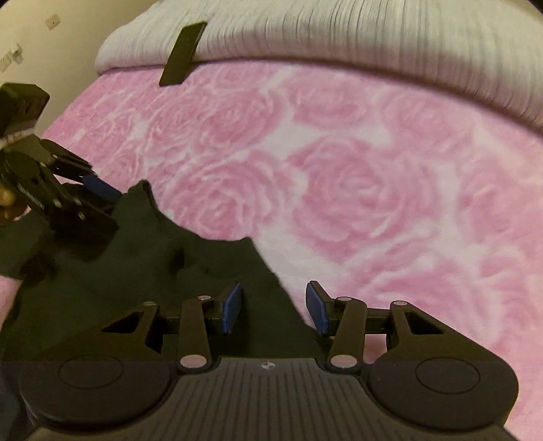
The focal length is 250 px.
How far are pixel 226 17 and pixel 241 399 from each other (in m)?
0.533

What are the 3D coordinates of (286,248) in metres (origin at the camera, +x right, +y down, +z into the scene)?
(0.012, 0.013, 0.195)

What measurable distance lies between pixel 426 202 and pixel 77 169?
361 millimetres

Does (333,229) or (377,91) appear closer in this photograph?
(333,229)

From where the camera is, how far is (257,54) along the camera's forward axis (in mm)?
354

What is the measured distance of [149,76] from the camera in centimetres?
47.1

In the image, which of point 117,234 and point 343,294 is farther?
point 117,234

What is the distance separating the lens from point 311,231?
19.7 centimetres

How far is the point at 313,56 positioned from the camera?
310mm

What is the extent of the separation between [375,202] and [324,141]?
0.274 ft

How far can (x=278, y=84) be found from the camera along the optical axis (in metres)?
0.307

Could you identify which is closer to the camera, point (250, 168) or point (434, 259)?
point (434, 259)

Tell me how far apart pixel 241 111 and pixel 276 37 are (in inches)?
6.09

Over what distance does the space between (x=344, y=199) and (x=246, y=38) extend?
1.112ft

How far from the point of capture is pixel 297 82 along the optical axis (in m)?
0.302

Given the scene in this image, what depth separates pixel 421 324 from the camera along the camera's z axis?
3.01 inches

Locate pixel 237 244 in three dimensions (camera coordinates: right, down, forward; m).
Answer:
(-0.028, 0.010, 0.204)

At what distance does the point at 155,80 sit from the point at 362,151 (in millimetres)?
482

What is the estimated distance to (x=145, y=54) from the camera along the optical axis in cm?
46.3

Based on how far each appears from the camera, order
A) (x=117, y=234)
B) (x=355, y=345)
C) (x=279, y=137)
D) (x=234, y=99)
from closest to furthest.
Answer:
(x=355, y=345) → (x=117, y=234) → (x=279, y=137) → (x=234, y=99)

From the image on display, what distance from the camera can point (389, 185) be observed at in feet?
0.655

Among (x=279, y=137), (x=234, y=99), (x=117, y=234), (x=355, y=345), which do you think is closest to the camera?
(x=355, y=345)

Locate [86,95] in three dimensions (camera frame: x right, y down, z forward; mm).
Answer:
(-604, -444, 569)
